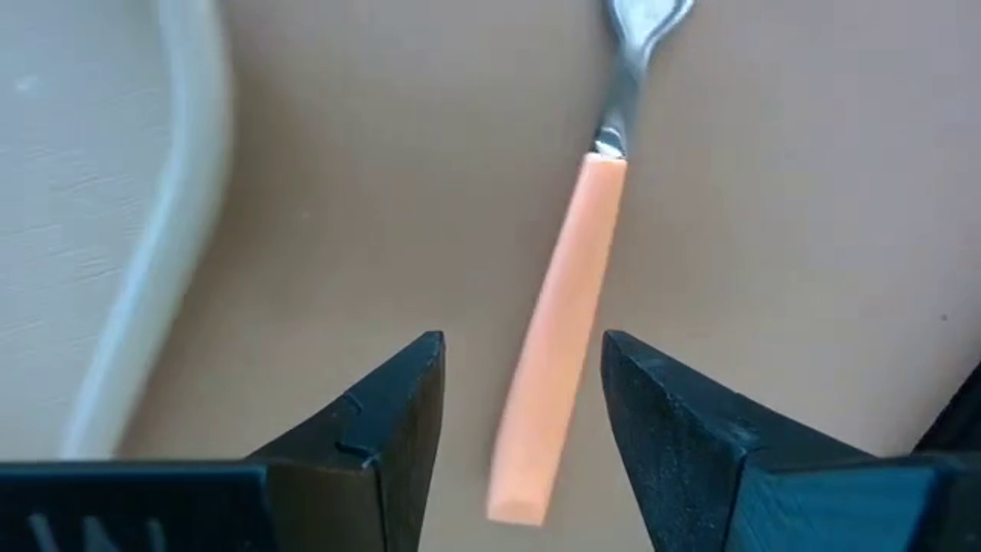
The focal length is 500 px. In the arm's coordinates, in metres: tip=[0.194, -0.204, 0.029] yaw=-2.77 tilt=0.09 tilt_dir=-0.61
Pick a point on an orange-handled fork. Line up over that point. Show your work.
Orange-handled fork: pixel (558, 331)
Where the gripper would land: (532, 309)
Gap right in the image ≈ 0.008 m
Gap up in the image ≈ -0.005 m
Image right, in the arm's axes = (cos(yaw), sin(yaw)) = (cos(-2.77), sin(-2.77)) = (-0.932, -0.363)
Image up, in the arm's axes = (-sin(yaw), cos(yaw)) = (0.363, -0.932)
Move = gap right × image right + gap up × image up = 0.008 × (-0.932, -0.363) + (-0.005) × (0.363, -0.932) = (-0.009, 0.002) m
New position = tip + move = (0.194, -0.204) + (-0.009, 0.002) = (0.185, -0.202) m
Distance to move = √((-0.009)² + 0.002²) = 0.009 m
Already lined up (within 0.02 m)? 0.009 < 0.02, so yes
